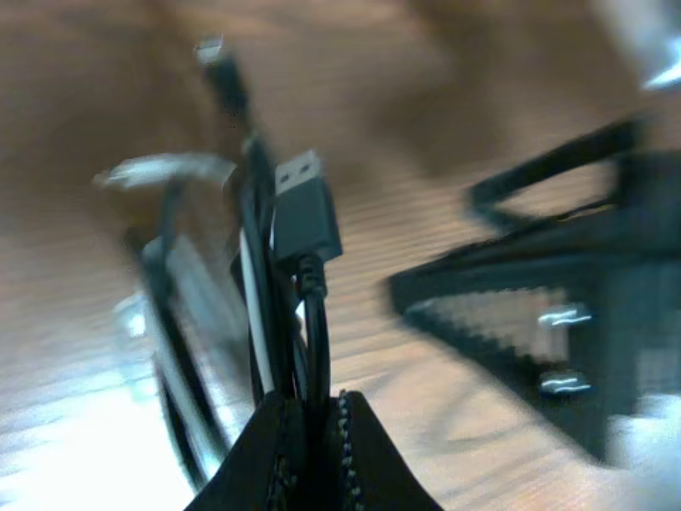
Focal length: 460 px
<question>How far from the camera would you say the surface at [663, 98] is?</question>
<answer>35.1 cm.</answer>
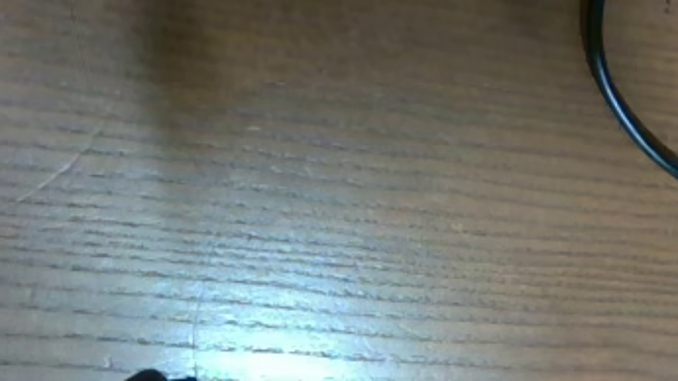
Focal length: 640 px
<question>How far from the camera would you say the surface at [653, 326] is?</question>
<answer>18.9 cm.</answer>
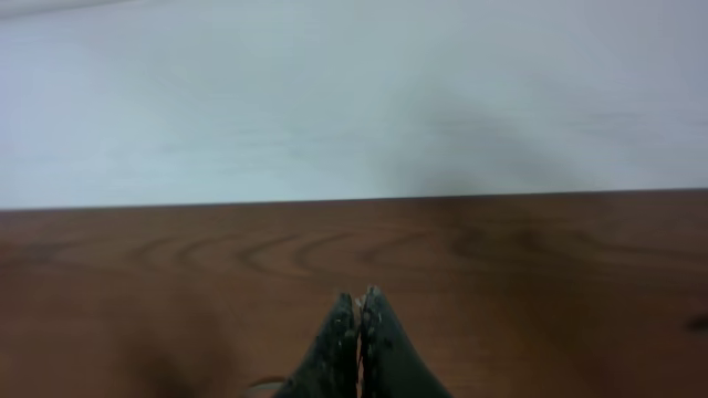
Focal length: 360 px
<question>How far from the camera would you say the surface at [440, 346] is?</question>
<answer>45.2 cm.</answer>
